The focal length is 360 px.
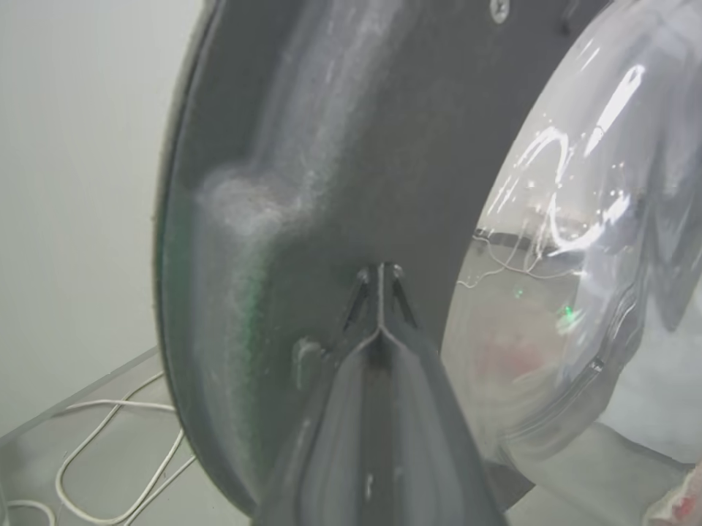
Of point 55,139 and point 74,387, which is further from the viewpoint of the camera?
point 74,387

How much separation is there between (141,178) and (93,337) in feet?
1.124

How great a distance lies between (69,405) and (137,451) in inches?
8.78

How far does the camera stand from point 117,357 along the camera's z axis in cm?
82.8

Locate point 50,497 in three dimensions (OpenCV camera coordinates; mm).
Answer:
(-520, 406, 647)

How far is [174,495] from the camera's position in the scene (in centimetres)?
62.6

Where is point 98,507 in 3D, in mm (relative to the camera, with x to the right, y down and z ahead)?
(-422, 409, 626)

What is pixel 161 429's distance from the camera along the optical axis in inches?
29.59

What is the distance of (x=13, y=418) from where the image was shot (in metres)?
0.728

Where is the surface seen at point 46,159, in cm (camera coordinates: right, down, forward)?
(-49.5, -16.9, 60.9)

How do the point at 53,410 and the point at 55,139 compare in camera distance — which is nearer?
the point at 55,139

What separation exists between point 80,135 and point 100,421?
1.858ft

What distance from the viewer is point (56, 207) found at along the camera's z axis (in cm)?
64.5

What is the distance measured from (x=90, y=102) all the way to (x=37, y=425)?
66.0 cm

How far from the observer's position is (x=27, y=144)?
1.916 ft

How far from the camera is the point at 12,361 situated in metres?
0.689

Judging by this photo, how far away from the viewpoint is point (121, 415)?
2.583ft

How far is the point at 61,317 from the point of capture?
2.360 ft

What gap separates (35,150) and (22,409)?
19.83 inches

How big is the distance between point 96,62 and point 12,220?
0.957ft

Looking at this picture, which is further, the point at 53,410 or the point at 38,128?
the point at 53,410
